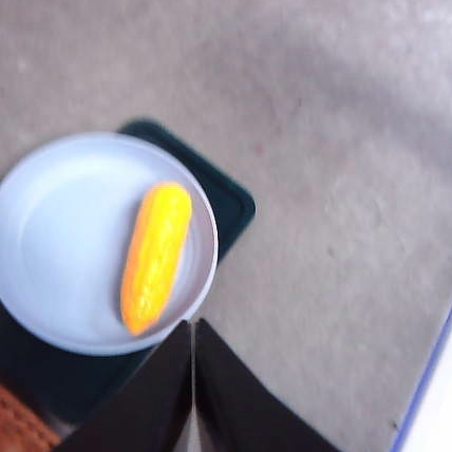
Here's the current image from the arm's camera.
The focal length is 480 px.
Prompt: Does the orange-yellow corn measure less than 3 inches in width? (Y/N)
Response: Y

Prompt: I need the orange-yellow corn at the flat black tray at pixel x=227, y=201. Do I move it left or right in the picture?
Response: right

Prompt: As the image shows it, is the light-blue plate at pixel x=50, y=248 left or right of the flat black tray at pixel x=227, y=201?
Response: left

